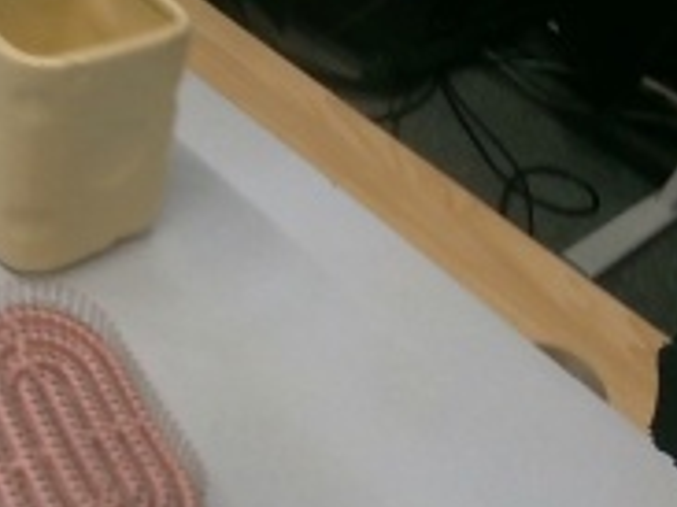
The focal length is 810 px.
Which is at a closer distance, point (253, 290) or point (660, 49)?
point (253, 290)

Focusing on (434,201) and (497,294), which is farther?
(434,201)

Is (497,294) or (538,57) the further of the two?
(538,57)

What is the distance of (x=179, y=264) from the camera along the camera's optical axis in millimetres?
365

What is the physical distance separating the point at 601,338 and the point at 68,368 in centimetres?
28.5

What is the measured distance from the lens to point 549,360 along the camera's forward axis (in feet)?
1.274

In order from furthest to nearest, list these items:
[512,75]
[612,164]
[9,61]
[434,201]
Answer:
[512,75] > [612,164] > [434,201] > [9,61]

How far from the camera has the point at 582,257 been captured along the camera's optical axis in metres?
1.497

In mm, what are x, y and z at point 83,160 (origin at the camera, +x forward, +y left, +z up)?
(301, 99, 36)

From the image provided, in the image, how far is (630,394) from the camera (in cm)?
42.2

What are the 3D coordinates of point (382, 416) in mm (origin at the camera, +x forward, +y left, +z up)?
(336, -17, -67)

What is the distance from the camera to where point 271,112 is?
514mm

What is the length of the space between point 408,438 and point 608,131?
1750 millimetres

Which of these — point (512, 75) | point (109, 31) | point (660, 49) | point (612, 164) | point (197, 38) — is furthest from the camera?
point (512, 75)

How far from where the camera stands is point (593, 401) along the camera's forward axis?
377 mm

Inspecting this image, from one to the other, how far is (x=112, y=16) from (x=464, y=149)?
1438 millimetres

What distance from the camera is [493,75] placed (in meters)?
1.989

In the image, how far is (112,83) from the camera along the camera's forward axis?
0.288m

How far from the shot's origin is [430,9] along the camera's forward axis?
1.660m

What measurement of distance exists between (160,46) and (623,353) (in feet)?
0.955

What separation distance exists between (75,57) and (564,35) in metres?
1.779

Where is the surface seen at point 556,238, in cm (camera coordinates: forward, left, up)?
(158.5, -40.6, 2.8)

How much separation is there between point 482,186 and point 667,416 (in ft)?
5.182
